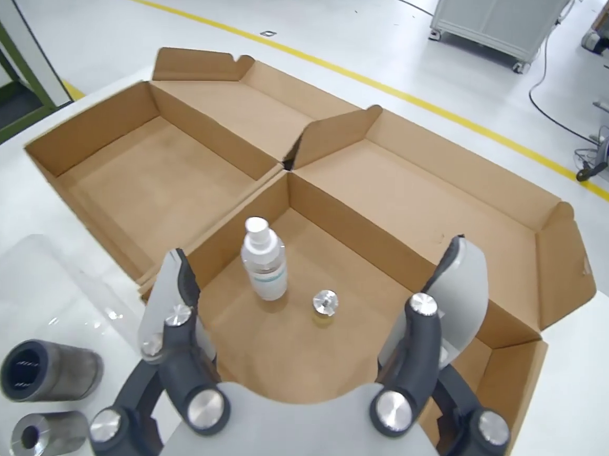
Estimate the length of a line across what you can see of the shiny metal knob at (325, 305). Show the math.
Real size ≈ 2.6 cm
Endpoints: (325, 290), (325, 316)
Size in the image = 316 − 290 = 26 px
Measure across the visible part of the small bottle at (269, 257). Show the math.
Real size ≈ 3.7 cm
Endpoints: (241, 261), (285, 256)
Size in the image = √((285 − 241)² + (261 − 256)²) = 44 px
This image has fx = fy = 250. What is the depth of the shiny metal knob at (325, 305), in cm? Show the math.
Distance = focal length × real size ÷ size in the image = 250 × 2.6 ÷ 26 = 25.0 cm
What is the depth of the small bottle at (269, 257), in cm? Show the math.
Distance = focal length × real size ÷ size in the image = 250 × 3.7 ÷ 44 = 21.0 cm
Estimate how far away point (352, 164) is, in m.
0.354
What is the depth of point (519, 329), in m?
0.230
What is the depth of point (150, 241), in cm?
33.0
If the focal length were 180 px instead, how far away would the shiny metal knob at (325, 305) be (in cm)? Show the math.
Distance = focal length × real size ÷ size in the image = 180 × 2.6 ÷ 26 = 18.0 cm
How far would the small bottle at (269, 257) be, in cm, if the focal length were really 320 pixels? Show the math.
Distance = focal length × real size ÷ size in the image = 320 × 3.7 ÷ 44 = 26.9 cm
